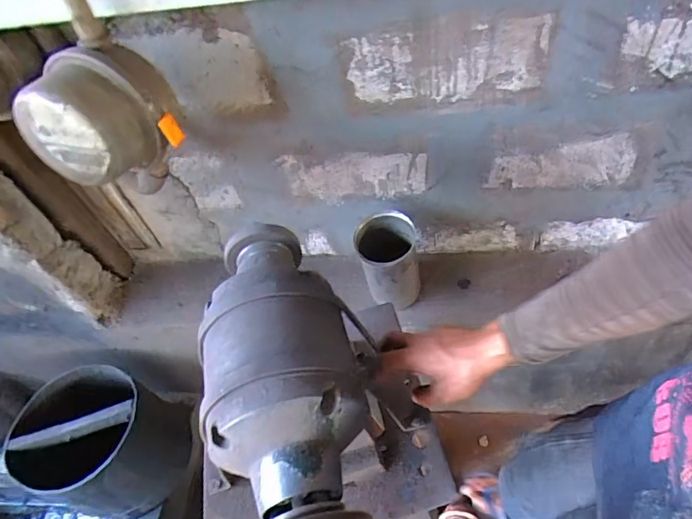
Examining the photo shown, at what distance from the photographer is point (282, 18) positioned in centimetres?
69.9

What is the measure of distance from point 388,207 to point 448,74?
33.0 centimetres

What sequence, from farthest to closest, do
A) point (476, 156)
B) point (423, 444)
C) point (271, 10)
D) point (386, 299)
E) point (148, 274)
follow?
point (148, 274) > point (386, 299) > point (476, 156) > point (271, 10) > point (423, 444)

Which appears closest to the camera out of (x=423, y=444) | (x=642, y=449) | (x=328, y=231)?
(x=642, y=449)

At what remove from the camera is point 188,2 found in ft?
2.23

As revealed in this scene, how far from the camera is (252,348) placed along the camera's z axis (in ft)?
1.48

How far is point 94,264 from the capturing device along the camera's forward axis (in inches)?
43.30

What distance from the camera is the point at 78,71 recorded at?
2.034 feet

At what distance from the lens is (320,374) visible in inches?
17.28

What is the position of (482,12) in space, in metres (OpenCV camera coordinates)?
(0.203, -0.367, 0.659)

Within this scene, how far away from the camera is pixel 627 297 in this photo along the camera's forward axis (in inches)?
15.29

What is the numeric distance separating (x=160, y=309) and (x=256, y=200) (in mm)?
384

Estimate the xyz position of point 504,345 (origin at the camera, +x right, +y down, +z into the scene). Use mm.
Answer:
(162, 88, 450)

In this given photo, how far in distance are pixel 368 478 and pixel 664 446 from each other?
33.2 centimetres

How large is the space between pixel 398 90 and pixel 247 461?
634mm

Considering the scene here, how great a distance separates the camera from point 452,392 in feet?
1.57

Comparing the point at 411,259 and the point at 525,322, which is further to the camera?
the point at 411,259

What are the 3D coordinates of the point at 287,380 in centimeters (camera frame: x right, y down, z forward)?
(-5.3, 11.2, 42.8)

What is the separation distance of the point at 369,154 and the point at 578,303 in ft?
1.91

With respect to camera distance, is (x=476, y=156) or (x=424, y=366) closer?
(x=424, y=366)

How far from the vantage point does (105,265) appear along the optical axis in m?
1.19

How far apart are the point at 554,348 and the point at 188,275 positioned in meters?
0.99
